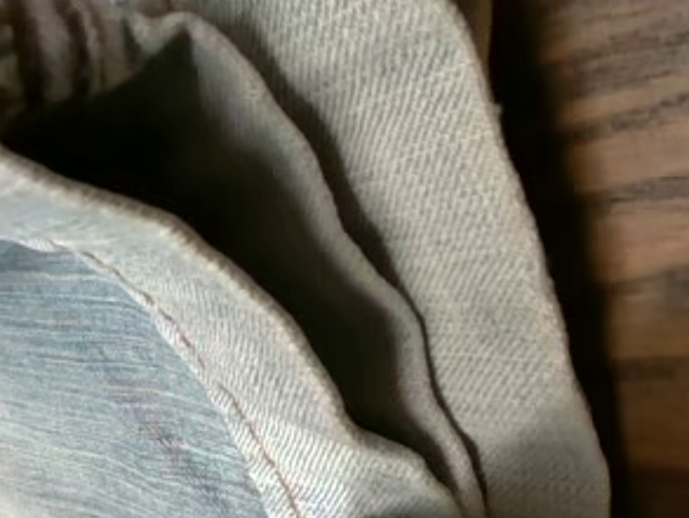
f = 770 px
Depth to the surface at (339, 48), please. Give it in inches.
3.0 inches.

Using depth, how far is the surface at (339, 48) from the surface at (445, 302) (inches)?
1.1 inches.

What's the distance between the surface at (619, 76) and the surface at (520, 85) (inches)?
0.4 inches.

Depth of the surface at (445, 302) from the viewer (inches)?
3.1 inches.

